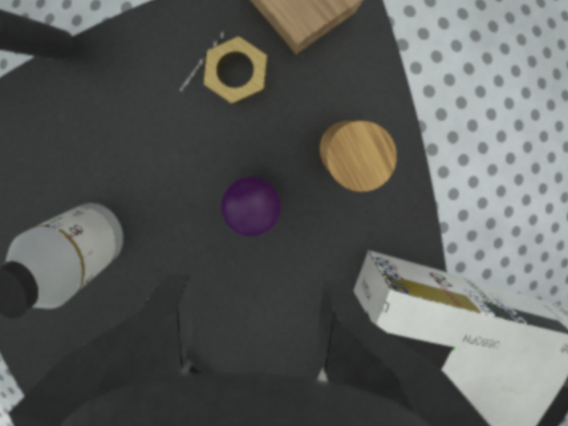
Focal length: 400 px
**Question:** Please estimate how far the cylinder at 358,154 lies from the nut at 226,55. (in m)
**Answer:** 0.109

**Question:** Please estimate how far the point at 421,114 lies from the bolt at 189,368. (in m)
**Answer:** 0.267

**Question:** Please estimate how far the bottle at 55,260 lies from the ball at 251,206. (in m)
**Answer:** 0.123

**Question:** Please estimate how far the point at 527,194 lies from the box at 487,351. (in m)
**Answer:** 0.131

